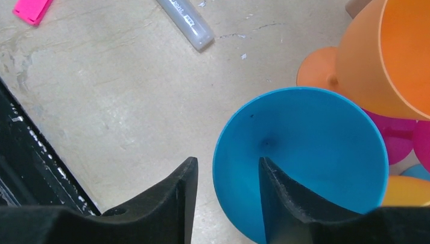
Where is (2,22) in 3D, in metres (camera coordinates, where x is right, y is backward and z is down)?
(-0.228, -0.299, -0.106)

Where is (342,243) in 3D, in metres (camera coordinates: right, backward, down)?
(0.023, -0.045, 0.022)

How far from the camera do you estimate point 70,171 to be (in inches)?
11.73

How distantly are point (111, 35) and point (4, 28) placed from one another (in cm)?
11.6

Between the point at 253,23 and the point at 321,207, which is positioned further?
the point at 253,23

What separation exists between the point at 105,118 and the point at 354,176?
0.833 feet

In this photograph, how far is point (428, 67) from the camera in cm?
17.5

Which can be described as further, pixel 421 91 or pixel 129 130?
pixel 129 130

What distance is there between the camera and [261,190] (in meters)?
0.14

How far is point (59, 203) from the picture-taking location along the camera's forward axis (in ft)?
0.97

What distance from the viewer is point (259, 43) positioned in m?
0.28

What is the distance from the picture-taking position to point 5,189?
295mm

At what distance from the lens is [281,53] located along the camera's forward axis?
0.28m

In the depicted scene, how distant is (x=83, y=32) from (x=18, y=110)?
112 millimetres

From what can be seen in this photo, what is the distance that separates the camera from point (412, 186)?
0.464ft

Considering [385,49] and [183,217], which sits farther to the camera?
[385,49]

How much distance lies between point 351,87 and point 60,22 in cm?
29.8
